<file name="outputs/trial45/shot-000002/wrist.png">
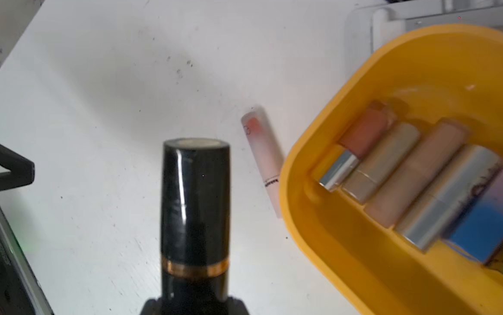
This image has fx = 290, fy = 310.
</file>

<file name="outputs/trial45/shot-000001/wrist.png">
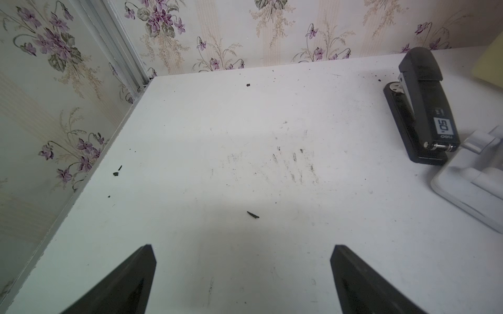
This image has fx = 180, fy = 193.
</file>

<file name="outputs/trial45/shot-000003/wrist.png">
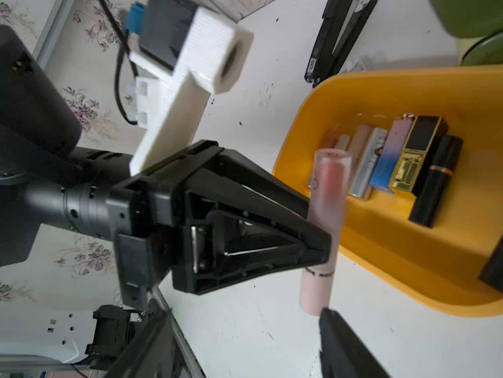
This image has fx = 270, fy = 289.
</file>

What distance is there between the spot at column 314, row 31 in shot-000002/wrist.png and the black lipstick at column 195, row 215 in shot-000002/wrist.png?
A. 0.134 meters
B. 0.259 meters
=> B.
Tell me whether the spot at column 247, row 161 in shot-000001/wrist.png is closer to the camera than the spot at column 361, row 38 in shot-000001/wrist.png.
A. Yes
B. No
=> A.
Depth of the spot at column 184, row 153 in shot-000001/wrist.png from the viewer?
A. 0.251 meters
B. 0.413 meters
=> A.
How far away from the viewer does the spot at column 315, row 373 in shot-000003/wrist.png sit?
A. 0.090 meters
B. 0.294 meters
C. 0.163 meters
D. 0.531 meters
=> B.
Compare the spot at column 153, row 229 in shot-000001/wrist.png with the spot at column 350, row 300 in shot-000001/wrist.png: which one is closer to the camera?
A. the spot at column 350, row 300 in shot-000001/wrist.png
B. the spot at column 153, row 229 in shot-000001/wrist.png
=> A.
